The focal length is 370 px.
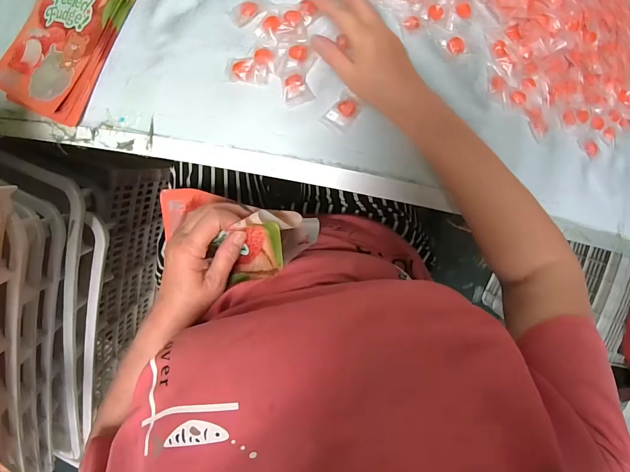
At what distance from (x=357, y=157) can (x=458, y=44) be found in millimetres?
194

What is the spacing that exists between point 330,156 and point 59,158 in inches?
20.29

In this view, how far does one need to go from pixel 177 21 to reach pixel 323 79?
0.198 metres

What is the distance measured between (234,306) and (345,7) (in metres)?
0.315

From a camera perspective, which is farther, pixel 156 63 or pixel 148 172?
pixel 148 172

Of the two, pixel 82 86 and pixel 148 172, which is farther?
pixel 148 172

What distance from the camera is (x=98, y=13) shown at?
35.4 cm

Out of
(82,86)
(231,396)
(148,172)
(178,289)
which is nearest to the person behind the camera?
(231,396)

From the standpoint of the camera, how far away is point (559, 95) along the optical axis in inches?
15.01

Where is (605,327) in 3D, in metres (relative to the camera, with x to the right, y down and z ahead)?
(0.667, 0.218, 0.644)

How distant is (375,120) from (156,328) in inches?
13.03

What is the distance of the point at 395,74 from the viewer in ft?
1.065

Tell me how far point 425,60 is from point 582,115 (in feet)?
0.797

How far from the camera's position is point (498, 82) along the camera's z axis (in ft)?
1.292

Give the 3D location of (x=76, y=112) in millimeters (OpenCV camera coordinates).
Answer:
(-305, -154, 383)

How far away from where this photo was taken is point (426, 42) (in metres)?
0.395

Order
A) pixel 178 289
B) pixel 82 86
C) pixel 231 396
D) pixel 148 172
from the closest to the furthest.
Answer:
pixel 231 396
pixel 178 289
pixel 82 86
pixel 148 172

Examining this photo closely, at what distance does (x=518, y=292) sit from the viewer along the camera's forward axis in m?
0.333

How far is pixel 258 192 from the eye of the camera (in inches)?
21.85

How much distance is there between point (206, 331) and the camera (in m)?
0.276

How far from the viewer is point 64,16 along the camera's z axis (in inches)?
13.96

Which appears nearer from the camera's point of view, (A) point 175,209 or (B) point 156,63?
(B) point 156,63

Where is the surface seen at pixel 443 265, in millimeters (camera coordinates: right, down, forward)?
(408, 96, 1138)
